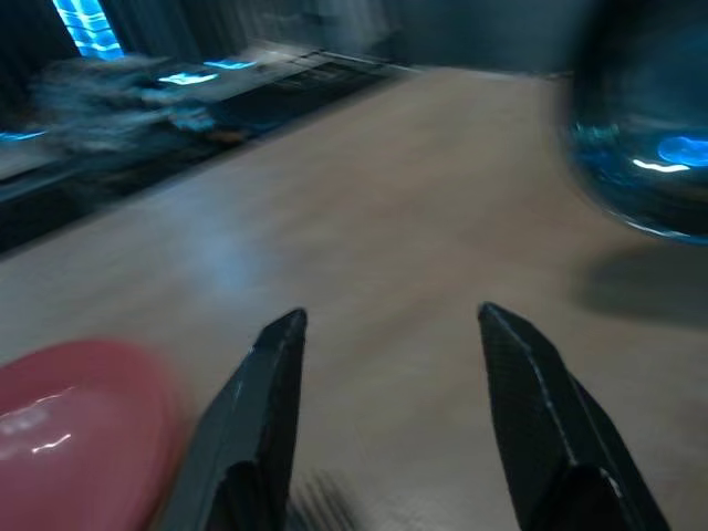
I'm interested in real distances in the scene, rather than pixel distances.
The spot at pixel x=322, y=485 and the spot at pixel x=361, y=282 sit about 15.7 centimetres from each other.
Between the spot at pixel x=449, y=290 and the spot at pixel x=322, y=485, the more distant from the lens is the spot at pixel x=449, y=290.
The distance from the camera to the spot at pixel x=288, y=403 comes out to 8.4 centimetres.
Of the spot at pixel x=361, y=282 and the spot at pixel x=503, y=349, the one in front from the camera's view is the spot at pixel x=503, y=349.
In camera coordinates, the spot at pixel x=259, y=438 has a depth of 6.9 centimetres.
